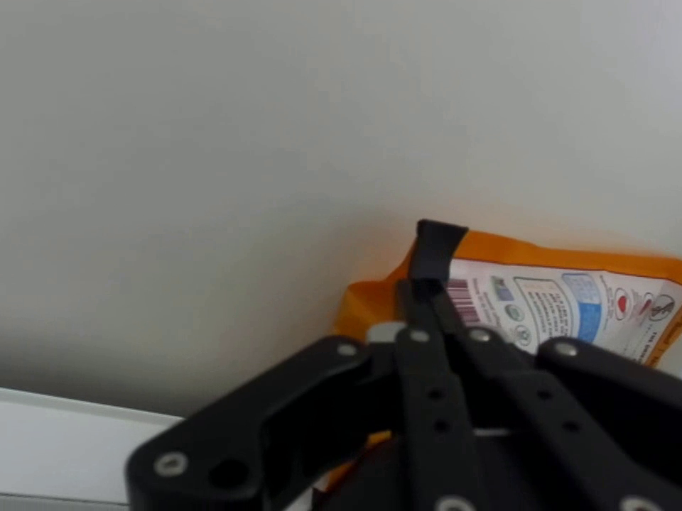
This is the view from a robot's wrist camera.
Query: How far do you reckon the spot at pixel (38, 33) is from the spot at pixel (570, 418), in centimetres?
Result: 16.1 cm.
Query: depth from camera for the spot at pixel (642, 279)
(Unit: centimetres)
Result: 25.1 cm.
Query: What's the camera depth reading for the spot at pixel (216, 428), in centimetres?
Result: 9.3 cm.
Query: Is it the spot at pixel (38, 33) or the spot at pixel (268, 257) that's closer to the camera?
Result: The spot at pixel (38, 33).
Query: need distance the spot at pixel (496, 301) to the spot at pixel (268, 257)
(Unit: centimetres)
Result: 8.8 cm.
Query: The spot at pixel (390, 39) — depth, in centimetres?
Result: 17.0 cm.
